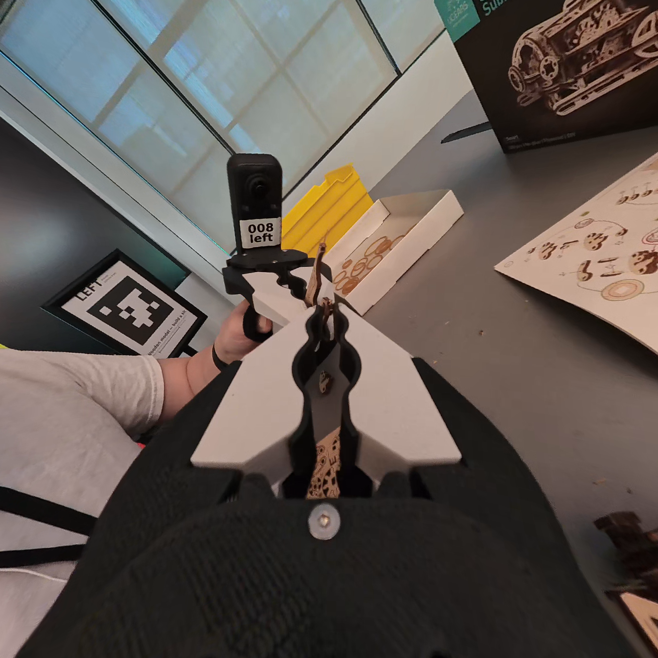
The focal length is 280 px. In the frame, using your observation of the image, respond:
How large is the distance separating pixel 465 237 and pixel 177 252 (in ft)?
9.00

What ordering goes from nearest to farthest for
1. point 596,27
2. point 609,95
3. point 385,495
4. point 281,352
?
1. point 385,495
2. point 281,352
3. point 596,27
4. point 609,95

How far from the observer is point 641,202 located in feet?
0.56

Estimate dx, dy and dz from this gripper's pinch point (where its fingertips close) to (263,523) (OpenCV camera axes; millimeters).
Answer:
(-10, 48, -103)

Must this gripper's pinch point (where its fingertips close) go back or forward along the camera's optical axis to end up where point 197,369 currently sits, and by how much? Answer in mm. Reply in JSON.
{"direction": "forward", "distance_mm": 273}

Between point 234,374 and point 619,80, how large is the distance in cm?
33.6

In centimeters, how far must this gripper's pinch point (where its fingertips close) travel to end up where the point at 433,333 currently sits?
12.3

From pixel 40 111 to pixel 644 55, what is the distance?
3309 millimetres

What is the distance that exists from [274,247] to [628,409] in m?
0.28

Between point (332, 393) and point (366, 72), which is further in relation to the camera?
point (366, 72)

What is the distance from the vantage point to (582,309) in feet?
0.54

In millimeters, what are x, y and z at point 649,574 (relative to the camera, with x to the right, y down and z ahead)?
(77, 59, 66)

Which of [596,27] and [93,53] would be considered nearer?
[596,27]

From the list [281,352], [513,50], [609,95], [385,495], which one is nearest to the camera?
[385,495]

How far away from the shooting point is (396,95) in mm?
2431

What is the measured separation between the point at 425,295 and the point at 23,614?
1.270ft

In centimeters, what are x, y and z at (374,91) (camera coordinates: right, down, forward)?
(40.7, -211.3, 245.8)

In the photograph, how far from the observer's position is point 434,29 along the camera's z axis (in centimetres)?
235.5

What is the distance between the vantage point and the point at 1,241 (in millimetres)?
1124

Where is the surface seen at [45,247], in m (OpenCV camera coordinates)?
(-1.197, -0.343, 1.167)

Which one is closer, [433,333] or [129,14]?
[433,333]

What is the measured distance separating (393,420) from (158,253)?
4.889 ft

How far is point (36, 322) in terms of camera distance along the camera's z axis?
49.99 inches

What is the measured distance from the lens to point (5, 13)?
6.064 feet

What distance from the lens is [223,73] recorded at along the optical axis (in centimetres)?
221.6

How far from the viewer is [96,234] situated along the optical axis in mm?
1190

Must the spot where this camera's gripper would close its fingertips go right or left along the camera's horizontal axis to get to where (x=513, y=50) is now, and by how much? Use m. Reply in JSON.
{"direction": "right", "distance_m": 0.164}
